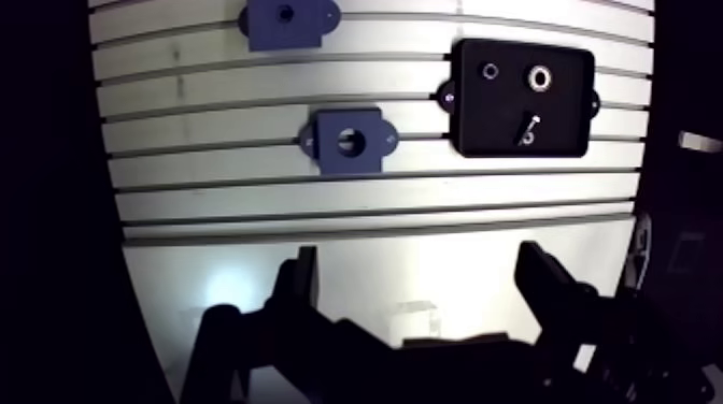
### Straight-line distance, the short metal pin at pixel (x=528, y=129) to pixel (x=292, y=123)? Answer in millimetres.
302 millimetres

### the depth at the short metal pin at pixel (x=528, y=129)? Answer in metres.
0.492 metres

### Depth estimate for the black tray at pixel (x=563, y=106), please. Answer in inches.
19.4 inches

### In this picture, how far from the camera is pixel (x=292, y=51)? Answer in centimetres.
45.8 centimetres

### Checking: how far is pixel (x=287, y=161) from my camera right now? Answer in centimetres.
50.9 centimetres

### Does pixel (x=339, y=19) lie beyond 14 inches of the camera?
yes

